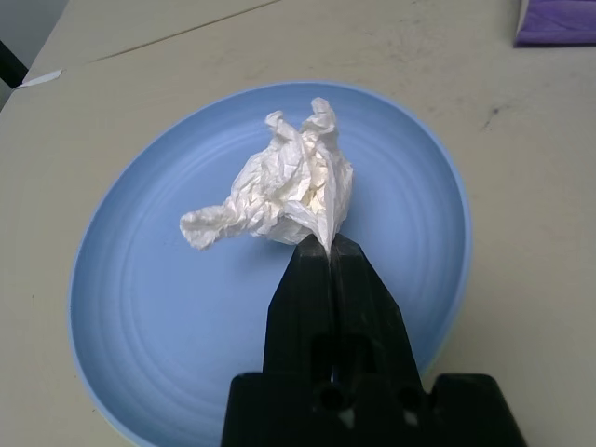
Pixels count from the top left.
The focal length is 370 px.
Looking at the point at <334, 387> and the crumpled white tissue at pixel <285, 196>, the one further back is the crumpled white tissue at pixel <285, 196>.
From the camera's viewpoint, the farther of the point at <36, 281> and the point at <311, 311> is the point at <36, 281>.
Along the camera's viewing axis, the point at <304, 160> is 11.8 cm out.
Along the camera's viewing axis, the point at <539, 277> is 15.8 cm out.
Of the point at <389, 277> and the point at <185, 109>, the more remote from the camera is the point at <185, 109>.
